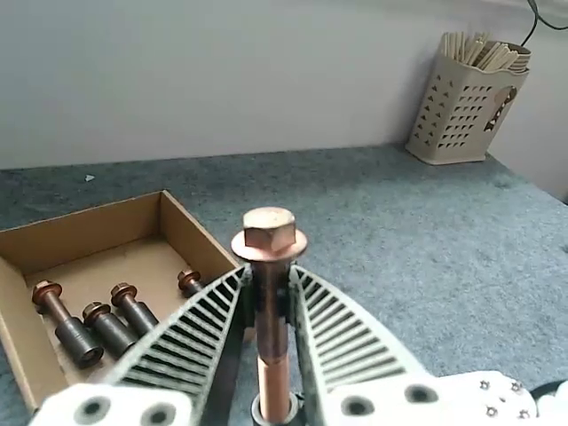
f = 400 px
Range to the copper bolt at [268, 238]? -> 10.3 centimetres
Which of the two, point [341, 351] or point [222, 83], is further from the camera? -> Point [222, 83]
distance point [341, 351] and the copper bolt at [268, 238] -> 3.4 centimetres
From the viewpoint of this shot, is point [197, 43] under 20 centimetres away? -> No
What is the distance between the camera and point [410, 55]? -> 58.2 centimetres
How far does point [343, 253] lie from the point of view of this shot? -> 42.5 centimetres
